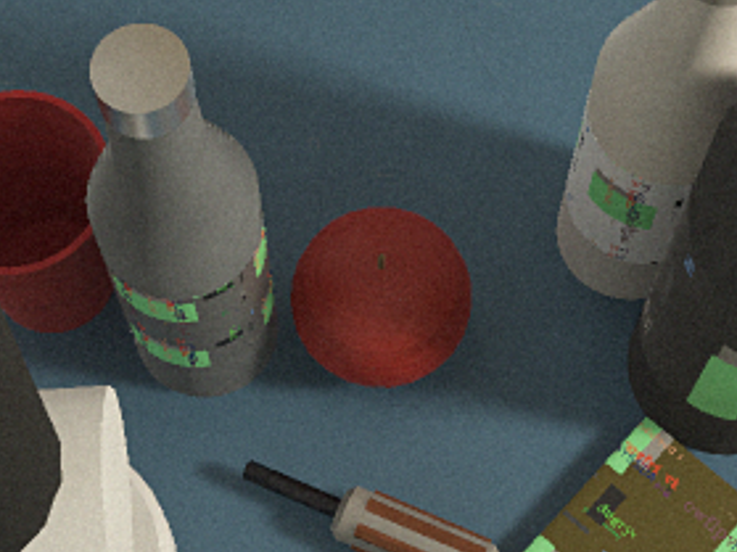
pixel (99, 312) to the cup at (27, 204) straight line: 5 centimeters.
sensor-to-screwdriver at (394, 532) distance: 69 centimeters.
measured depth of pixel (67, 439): 57 centimeters.
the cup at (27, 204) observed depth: 75 centimeters.
